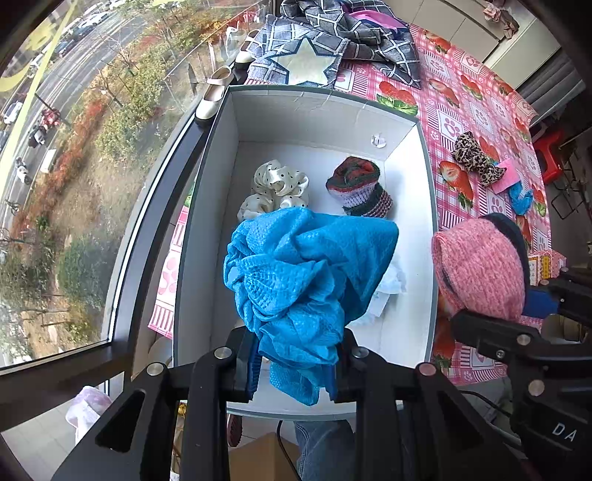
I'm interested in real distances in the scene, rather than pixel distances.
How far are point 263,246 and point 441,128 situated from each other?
414mm

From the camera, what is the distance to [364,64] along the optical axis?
309mm

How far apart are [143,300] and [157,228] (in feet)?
0.77

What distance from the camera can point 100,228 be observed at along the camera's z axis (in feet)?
2.52

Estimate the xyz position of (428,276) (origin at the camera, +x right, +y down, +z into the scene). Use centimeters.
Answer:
(11.9, 2.1, 16.9)

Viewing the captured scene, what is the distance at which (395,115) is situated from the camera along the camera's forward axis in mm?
188

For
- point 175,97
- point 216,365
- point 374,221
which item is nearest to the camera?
point 216,365

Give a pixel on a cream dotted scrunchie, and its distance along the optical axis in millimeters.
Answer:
(278, 189), 214 millimeters

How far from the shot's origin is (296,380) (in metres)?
0.10

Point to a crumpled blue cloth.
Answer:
[307, 274]

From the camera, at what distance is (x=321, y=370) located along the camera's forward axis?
8.9cm

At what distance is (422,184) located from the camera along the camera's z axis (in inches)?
7.32

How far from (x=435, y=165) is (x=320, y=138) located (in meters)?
0.19

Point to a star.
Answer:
(315, 56)

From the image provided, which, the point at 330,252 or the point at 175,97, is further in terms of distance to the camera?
the point at 175,97

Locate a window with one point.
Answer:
[74, 148]

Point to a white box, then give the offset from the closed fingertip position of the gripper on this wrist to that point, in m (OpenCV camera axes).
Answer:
(326, 107), offset (0.038, -0.186, 0.071)

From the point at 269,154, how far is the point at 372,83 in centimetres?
24.7

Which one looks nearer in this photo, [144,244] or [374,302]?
[374,302]

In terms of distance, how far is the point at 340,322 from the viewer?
0.08 meters

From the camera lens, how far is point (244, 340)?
0.292 feet

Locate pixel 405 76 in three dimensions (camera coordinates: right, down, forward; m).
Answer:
(0.222, -0.339, 0.295)
